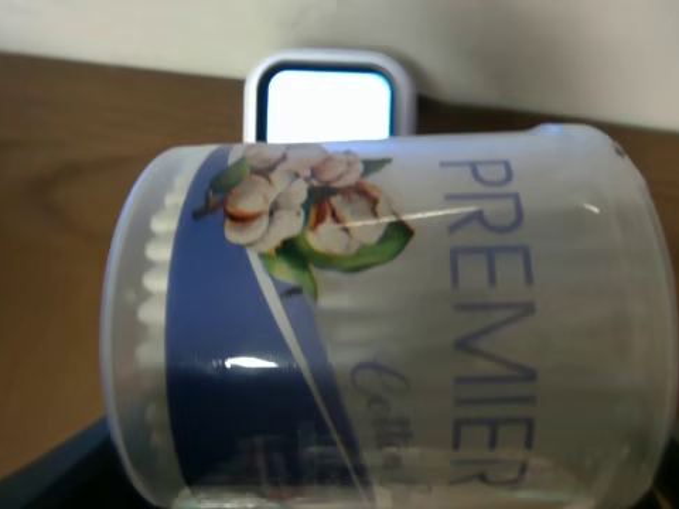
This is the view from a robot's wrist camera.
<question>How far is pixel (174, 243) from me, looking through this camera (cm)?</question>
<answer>6.8cm</answer>
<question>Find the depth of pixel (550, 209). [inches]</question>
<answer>2.5in</answer>
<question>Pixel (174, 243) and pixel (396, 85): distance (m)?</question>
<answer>0.208m</answer>
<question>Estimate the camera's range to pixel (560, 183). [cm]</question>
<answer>6.5cm</answer>
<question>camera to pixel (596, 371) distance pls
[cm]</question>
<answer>5.8cm</answer>
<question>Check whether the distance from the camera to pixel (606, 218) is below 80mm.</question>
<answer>Yep</answer>
